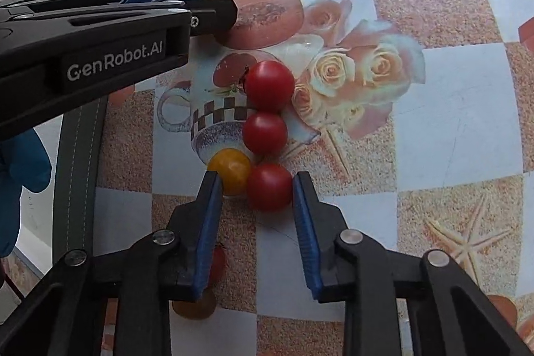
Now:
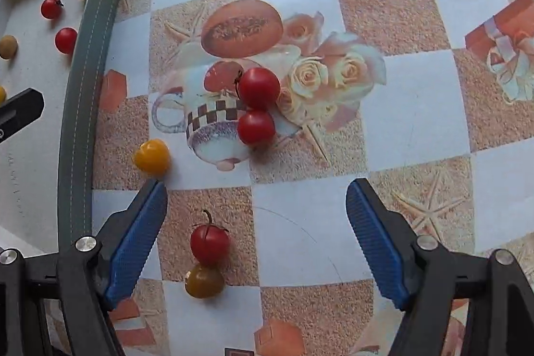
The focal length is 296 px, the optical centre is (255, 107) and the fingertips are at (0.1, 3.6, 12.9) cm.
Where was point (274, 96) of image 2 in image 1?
[288, 94]
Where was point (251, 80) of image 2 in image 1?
[260, 74]
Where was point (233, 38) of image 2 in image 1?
[248, 27]
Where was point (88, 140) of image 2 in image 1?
[94, 133]
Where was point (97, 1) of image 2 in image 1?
out of view
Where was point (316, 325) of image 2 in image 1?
out of view
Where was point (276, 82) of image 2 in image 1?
[289, 78]
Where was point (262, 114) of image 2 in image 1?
[273, 115]
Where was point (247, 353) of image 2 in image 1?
out of view
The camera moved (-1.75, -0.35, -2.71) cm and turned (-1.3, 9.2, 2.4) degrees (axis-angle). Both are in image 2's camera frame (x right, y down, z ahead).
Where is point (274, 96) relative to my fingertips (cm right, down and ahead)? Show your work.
Match in image 1: (288, 94)
Lens distortion: small
Without the rotation = (288, 94) rotated by (1.3, -9.2, -2.4) degrees = (240, 87)
Disparity in x = 240 - 274 = -34 px
Pixels from centre = 240 - 255 = -15 px
Depth = (focal length * move right - pixels from centre * move ahead) / disparity = (296 * (-1.75) - (-15) * (-2.71)) / (-34) = (-518 - 40.65) / (-34) = -558.65 / (-34) = 16.4 cm
Right of the camera = (x - centre x) * depth / focal length = (274 - 255) * 16.4 / 296 = 1.1 cm
Down from the camera = (y - centre y) * depth / focal length = (96 - 107) * 16.4 / 296 = -0.6 cm
Offset = (right, down, depth) - fingertips = (1.1, -0.6, 16.4) - (0.1, 3.6, 12.9) = (1.0, -4.2, 3.5) cm
Between the fingers? no
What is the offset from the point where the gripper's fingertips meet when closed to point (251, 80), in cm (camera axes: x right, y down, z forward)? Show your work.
Match in image 1: (260, 74)
Lens distortion: small
Without the rotation = (260, 74) rotated by (1.3, -9.2, -2.4) degrees = (211, 68)
Disparity in x = 211 - 251 = -40 px
Pixels from centre = 211 - 255 = -44 px
Depth = (focal length * move right - pixels from centre * move ahead) / disparity = (296 * (-1.75) - (-44) * (-2.71)) / (-40) = (-518 - 119.24) / (-40) = -637.24 / (-40) = 15.9 cm
Right of the camera = (x - centre x) * depth / focal length = (251 - 255) * 15.9 / 296 = -0.2 cm
Down from the camera = (y - centre y) * depth / focal length = (80 - 107) * 15.9 / 296 = -1.5 cm
Offset = (right, down, depth) - fingertips = (-0.2, -1.5, 15.9) - (0.1, 3.6, 12.9) = (-0.3, -5.1, 3.0) cm
Between the fingers? no
